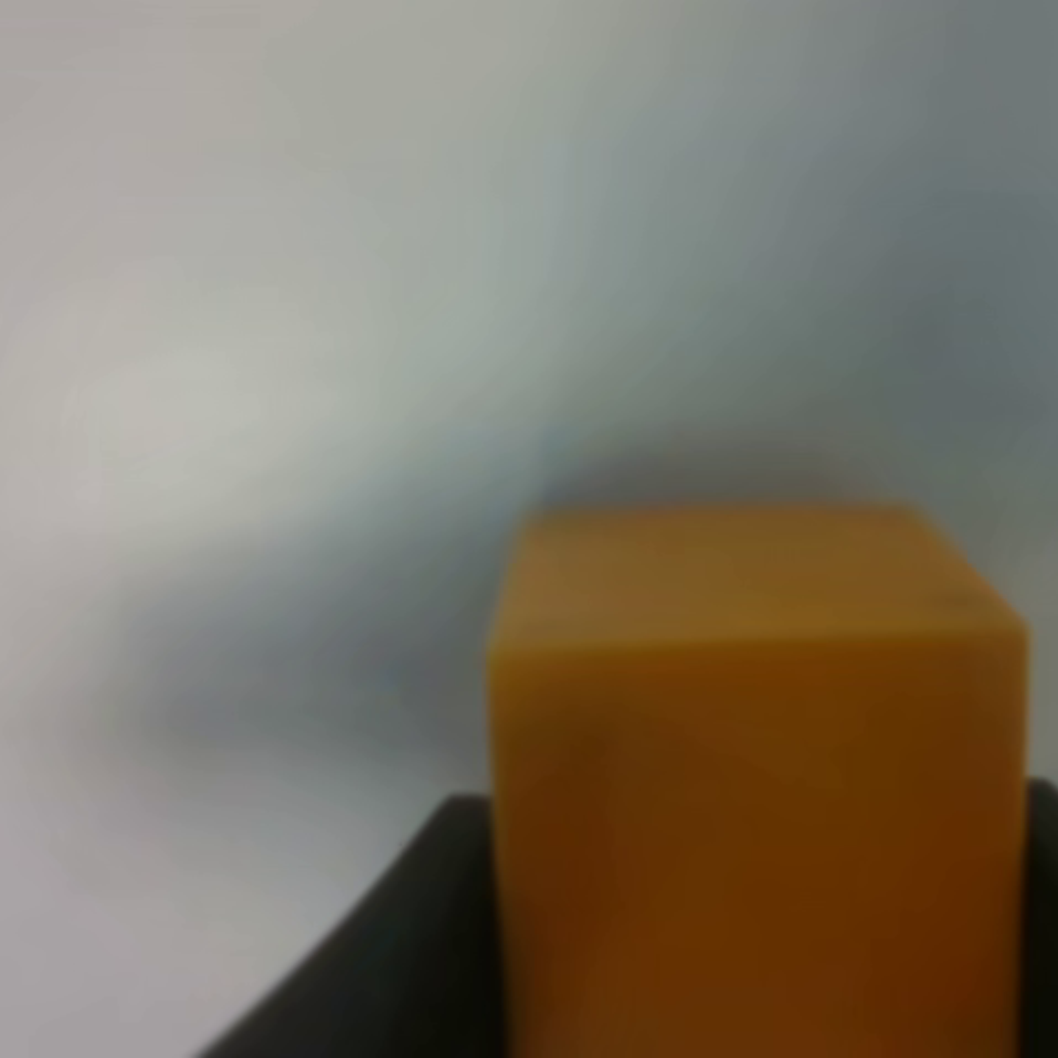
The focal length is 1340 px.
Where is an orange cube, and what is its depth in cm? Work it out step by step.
Location: (760, 705)
Endpoints: (495, 781), (1021, 781)
Size in the image = 1021 - 495 = 526 px
True size ≈ 4.0 cm
Depth = focal length * true size / size in the image = 1340 * 4.0 / 526 = 10.2 cm
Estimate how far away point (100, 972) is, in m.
0.143
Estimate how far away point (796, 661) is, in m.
0.098
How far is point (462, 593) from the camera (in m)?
0.139
